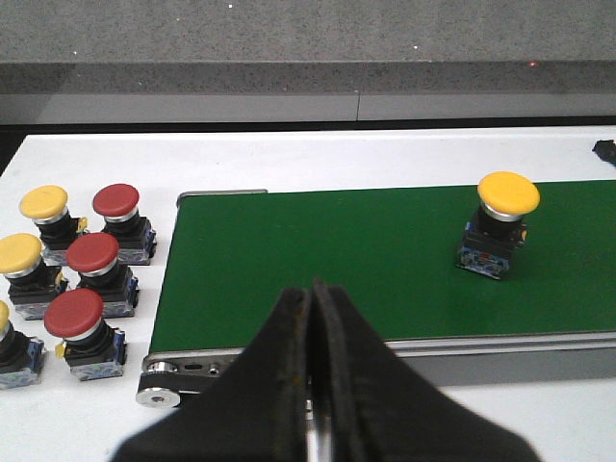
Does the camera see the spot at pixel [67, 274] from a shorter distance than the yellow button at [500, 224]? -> no
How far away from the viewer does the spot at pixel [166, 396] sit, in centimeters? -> It's roughly 29.9 cm from the lens.
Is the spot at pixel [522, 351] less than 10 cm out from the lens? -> no
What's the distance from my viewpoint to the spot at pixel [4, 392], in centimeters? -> Maybe 36.3 cm.
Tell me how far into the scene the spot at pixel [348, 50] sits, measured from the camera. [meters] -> The spot at pixel [348, 50] sits about 0.549 m away.
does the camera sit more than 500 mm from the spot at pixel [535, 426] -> no
